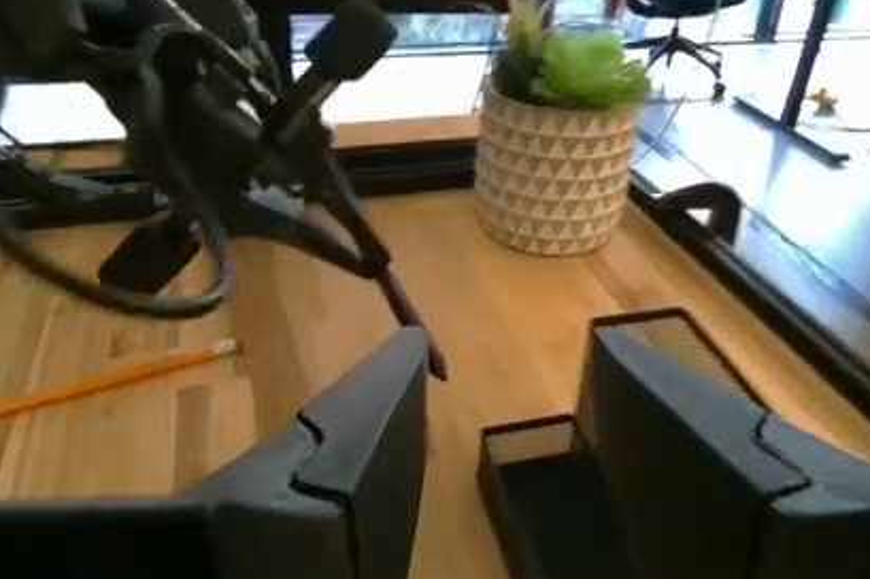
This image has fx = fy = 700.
Q: From the end effector's own viewpoint, up or down to point at the pencil seen at x=11, y=405?
A: Move the hand down.
Q: lateral offset of the pencil seen at x=11, y=405 from the gripper fingers?
A: Roughly 265 millimeters to the left.
Q: Measured only along the gripper's pointing direction, how far away from the fingertips is the pencil seen at x=11, y=405?
A: About 239 millimeters, forward only.
